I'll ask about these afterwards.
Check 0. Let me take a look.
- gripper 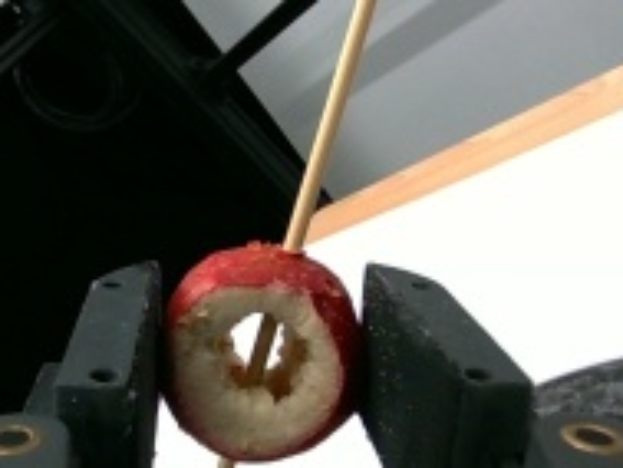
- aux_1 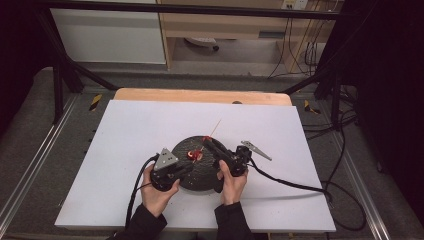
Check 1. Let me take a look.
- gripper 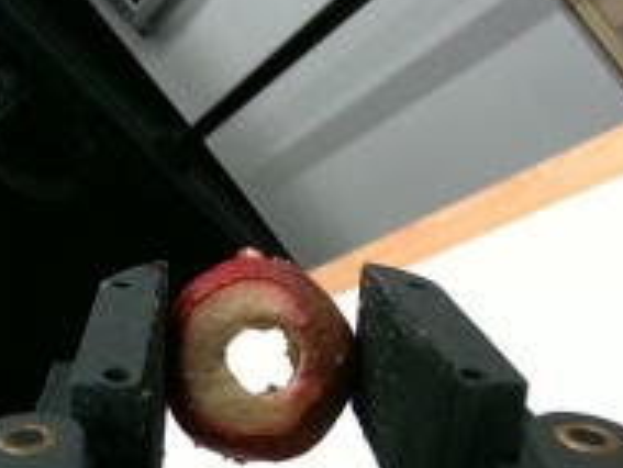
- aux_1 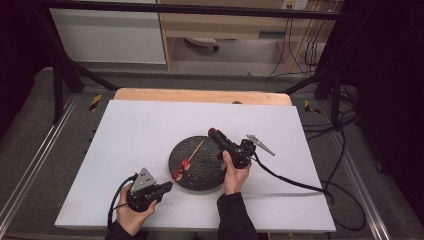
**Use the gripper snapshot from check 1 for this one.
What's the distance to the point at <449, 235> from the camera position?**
roughly 0.48 metres

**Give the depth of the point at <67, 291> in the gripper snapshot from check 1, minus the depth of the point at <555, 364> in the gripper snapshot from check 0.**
1.05 metres

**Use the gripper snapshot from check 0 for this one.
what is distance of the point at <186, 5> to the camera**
roughly 1.55 metres

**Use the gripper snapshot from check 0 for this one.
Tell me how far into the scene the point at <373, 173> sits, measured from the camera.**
roughly 1.67 metres

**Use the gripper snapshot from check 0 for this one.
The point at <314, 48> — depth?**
roughly 1.54 metres

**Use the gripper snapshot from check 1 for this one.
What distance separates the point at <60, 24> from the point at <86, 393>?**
roughly 1.42 metres

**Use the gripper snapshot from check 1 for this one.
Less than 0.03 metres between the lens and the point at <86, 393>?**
no

